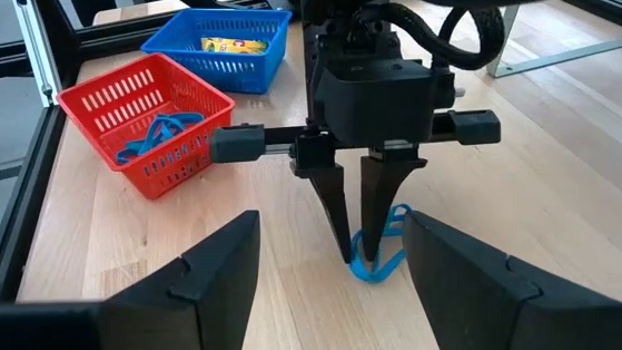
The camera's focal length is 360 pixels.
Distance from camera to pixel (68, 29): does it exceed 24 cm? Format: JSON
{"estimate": true}
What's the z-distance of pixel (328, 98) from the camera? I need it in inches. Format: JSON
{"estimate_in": 7}
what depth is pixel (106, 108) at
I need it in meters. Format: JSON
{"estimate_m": 0.37}
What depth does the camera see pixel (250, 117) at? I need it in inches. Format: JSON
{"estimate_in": 15}
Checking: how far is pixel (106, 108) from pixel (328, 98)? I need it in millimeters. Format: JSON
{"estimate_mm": 293}
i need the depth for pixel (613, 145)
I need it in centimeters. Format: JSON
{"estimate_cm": 33}
